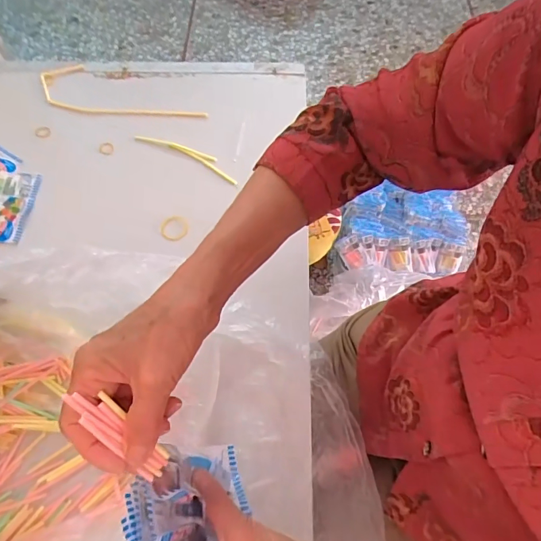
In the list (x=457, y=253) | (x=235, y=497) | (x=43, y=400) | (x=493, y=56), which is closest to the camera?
(x=493, y=56)

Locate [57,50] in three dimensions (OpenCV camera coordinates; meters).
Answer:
(-0.902, -0.928, 1.743)

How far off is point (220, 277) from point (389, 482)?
379 mm

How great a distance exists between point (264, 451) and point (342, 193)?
0.259 m

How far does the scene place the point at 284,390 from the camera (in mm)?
429

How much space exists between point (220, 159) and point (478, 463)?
0.462 meters

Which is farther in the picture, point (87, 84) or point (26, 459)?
point (87, 84)

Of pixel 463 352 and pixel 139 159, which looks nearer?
pixel 463 352

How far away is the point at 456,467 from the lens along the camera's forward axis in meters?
0.350

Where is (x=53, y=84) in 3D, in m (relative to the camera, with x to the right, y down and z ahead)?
(-0.346, -0.296, 0.656)

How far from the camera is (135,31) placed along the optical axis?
1.823m

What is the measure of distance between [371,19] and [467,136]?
2.119 meters

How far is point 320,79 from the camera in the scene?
174.9cm

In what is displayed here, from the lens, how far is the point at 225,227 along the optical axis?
28.0cm

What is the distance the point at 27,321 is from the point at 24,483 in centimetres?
15.8

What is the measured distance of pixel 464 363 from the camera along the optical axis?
0.333m

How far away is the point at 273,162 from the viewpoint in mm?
318

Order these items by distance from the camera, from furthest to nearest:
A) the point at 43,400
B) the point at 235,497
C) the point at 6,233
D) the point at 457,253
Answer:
the point at 457,253, the point at 6,233, the point at 43,400, the point at 235,497

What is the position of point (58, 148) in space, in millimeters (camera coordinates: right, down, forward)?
(-307, -176, 596)

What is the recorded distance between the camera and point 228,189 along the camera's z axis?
56.4 cm

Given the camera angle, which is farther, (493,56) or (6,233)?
(6,233)

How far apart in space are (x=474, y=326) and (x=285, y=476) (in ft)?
0.767

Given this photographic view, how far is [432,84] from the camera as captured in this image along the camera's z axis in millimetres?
268
